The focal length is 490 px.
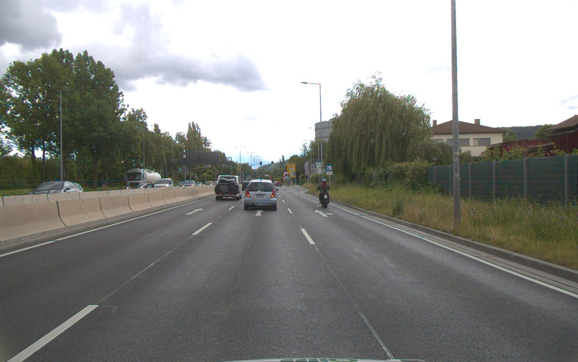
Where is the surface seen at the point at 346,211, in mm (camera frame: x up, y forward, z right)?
(-1774, 27329, 2995)

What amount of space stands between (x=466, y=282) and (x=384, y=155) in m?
44.0

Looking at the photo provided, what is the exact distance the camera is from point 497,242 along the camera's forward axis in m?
11.2

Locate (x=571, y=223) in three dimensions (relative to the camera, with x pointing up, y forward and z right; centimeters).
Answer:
(-94, 1053, 602)

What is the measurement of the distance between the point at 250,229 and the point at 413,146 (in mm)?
40634

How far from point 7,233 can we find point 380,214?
50.5 ft

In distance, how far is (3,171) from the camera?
60967 millimetres

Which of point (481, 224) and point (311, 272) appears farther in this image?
point (481, 224)

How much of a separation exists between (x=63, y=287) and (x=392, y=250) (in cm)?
699

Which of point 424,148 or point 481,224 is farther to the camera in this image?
point 424,148

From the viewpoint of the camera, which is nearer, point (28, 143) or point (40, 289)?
point (40, 289)

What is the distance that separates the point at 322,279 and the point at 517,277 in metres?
3.24

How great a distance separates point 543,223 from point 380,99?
42817mm

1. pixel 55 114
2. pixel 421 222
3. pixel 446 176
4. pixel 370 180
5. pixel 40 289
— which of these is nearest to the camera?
pixel 40 289

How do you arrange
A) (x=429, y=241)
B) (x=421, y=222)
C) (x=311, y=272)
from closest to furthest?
(x=311, y=272)
(x=429, y=241)
(x=421, y=222)

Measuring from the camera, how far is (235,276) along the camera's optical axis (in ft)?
26.1

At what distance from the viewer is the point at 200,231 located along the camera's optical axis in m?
15.1

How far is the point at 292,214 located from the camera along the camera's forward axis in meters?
24.3

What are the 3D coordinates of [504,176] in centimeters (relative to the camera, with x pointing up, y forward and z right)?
(7, 1943, 841)

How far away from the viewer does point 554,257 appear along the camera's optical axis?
8.93 metres

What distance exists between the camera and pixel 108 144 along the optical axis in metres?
60.3

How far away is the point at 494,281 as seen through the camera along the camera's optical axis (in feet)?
24.9

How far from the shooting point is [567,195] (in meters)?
15.2
